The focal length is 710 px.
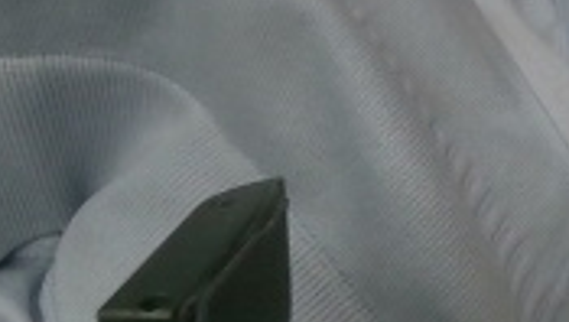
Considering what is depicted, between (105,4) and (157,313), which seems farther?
(105,4)

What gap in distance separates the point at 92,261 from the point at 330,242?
68 mm

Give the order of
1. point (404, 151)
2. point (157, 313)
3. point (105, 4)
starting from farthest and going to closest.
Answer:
1. point (105, 4)
2. point (404, 151)
3. point (157, 313)

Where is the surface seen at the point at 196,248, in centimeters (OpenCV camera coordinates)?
(-0.9, 1.0, 8.3)

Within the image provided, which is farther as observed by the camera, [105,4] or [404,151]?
[105,4]

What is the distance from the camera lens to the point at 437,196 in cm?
14.6

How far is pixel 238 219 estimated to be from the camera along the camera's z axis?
9.1 centimetres

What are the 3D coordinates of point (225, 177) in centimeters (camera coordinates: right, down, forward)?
(-1.3, 0.4, 17.7)

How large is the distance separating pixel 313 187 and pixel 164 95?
2.02 inches

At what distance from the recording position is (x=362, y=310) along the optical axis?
0.131 m

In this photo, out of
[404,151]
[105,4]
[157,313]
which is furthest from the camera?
[105,4]

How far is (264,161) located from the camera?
0.173 m

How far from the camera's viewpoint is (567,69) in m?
0.204

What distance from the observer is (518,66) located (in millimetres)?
208

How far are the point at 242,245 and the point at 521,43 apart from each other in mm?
158

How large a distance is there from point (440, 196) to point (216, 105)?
6.5 centimetres

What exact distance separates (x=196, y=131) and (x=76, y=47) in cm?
3.5

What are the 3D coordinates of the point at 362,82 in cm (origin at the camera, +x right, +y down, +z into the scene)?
(1.8, -1.8, 16.0)

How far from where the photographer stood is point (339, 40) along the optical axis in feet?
0.542

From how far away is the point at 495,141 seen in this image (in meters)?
0.183

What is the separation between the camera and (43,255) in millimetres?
204

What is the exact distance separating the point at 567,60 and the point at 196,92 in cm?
11.5
